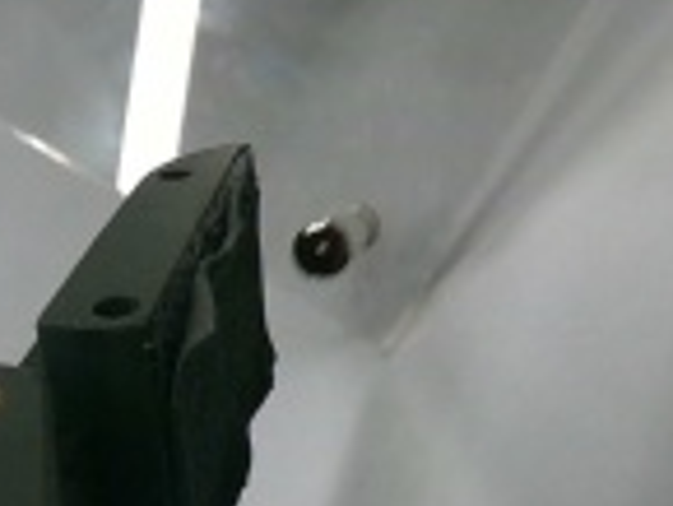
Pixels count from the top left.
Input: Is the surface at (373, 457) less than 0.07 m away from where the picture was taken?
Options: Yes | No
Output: No
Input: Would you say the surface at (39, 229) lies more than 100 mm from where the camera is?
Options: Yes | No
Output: Yes
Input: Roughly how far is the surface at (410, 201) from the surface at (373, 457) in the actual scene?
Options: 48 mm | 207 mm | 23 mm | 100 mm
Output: 48 mm
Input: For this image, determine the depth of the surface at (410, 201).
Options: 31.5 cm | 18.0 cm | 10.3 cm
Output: 18.0 cm
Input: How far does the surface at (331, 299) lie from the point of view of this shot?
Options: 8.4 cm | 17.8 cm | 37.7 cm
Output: 17.8 cm
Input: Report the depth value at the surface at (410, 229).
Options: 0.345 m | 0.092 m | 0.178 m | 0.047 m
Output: 0.178 m
